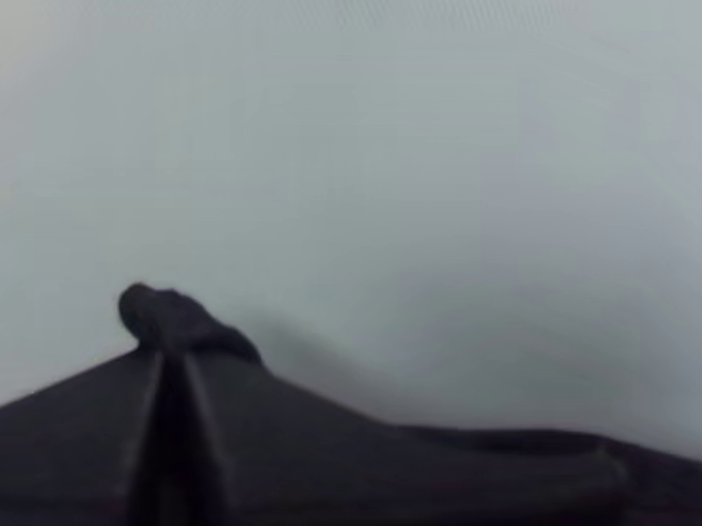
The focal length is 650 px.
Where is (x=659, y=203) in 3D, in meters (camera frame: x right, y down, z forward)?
(0.084, -0.013, 0.161)

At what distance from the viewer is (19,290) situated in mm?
173

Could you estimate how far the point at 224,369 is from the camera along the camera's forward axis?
89mm

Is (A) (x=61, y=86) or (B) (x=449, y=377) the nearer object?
(A) (x=61, y=86)

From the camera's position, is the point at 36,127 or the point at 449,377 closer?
the point at 36,127

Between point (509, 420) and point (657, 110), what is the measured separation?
11.5 centimetres

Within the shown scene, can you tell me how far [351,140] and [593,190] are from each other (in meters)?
0.064

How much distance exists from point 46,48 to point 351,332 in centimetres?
11.1

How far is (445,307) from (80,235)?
101 mm

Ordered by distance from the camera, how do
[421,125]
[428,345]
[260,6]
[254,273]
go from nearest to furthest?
[260,6]
[421,125]
[254,273]
[428,345]

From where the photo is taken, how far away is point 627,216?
0.163 meters

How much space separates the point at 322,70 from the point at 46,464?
0.104 metres

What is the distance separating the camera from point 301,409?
7.4cm

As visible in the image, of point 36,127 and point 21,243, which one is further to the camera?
point 21,243

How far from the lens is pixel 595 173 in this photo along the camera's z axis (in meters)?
0.154

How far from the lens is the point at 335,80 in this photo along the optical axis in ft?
0.446

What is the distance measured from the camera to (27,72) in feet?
0.423

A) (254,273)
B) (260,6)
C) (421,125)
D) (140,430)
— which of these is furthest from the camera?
(254,273)

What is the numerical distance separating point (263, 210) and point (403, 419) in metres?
0.094

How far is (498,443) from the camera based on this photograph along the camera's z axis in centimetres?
21.9

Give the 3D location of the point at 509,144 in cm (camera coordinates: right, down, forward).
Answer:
(3.8, -2.6, 14.8)

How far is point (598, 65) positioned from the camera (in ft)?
0.444

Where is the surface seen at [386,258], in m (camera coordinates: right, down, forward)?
(0.009, -0.001, 0.169)
